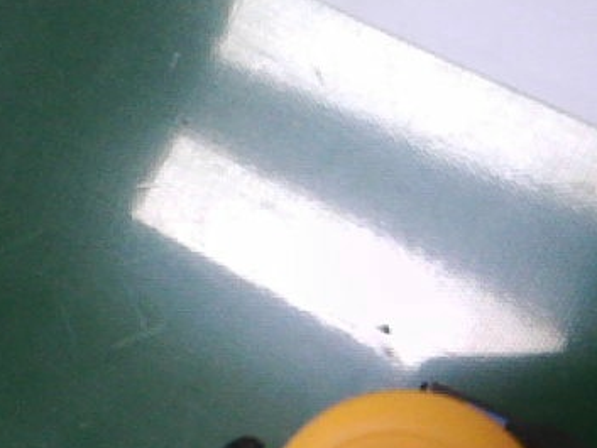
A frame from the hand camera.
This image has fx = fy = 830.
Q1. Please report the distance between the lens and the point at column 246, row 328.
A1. ~18.4 cm

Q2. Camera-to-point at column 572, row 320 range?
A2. ~16.7 cm

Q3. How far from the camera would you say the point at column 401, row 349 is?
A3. ~17.5 cm

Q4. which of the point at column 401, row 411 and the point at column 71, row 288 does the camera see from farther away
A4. The point at column 71, row 288

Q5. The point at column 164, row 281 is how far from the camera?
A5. ~19.1 cm

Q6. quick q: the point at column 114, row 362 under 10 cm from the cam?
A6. No

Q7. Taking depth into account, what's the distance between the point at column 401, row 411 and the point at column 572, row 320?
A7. ~8.2 cm

